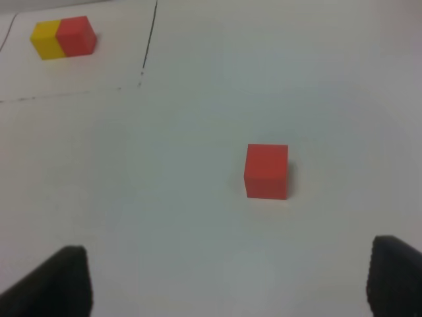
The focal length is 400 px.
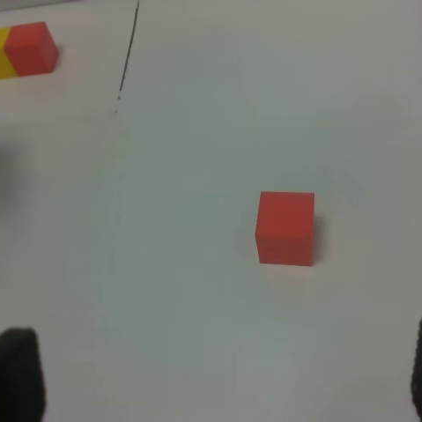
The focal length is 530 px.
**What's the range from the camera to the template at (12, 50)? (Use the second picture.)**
0.579 meters

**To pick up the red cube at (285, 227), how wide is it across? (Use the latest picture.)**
0.040 meters

